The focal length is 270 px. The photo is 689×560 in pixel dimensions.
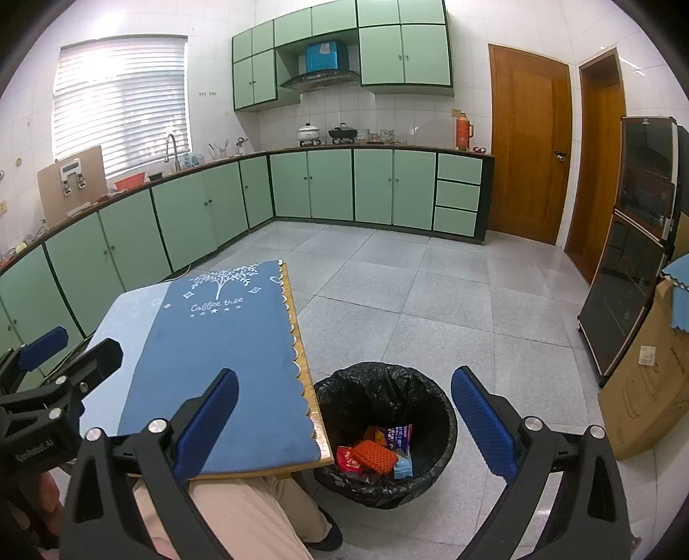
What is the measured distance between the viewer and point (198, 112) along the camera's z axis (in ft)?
6.437

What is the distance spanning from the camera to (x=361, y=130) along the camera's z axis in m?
2.105

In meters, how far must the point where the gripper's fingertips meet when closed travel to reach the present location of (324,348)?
1.066

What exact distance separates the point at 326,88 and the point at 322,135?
1.932 feet

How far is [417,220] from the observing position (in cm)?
223.4

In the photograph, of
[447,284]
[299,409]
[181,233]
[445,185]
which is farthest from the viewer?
[445,185]

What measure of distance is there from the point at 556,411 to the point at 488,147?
2.383 metres

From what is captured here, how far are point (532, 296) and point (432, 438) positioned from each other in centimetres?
136.7

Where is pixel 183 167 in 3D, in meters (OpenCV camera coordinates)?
(-1.582, -1.237, 2.018)

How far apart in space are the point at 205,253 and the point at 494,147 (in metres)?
2.876

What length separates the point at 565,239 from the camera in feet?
6.644

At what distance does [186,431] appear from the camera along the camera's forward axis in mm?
67

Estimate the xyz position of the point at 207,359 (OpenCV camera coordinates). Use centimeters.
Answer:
(-24.7, 11.7, 41.9)

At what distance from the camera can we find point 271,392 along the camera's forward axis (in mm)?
366

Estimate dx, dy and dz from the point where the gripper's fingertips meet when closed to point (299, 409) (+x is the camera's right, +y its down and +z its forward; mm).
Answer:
(-65, 125, 212)

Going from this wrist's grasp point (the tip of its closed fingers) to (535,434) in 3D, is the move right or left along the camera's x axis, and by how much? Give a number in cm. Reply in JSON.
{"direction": "right", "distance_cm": 5.9}

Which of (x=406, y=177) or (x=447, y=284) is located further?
(x=406, y=177)

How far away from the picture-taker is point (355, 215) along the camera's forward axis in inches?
96.61

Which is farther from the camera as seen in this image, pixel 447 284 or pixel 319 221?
pixel 319 221

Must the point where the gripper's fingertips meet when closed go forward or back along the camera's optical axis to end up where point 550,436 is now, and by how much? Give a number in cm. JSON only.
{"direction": "back", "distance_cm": 7.4}

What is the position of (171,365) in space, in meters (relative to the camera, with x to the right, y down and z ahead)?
(-0.319, 0.133, 0.399)

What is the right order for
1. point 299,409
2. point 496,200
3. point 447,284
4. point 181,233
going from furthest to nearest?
point 496,200 > point 181,233 > point 447,284 > point 299,409

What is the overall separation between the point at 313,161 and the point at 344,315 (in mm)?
1699

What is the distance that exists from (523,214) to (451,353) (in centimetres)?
209.5

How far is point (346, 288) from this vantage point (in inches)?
62.36

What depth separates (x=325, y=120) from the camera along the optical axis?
8.262 feet

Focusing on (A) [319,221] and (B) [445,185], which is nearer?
(B) [445,185]
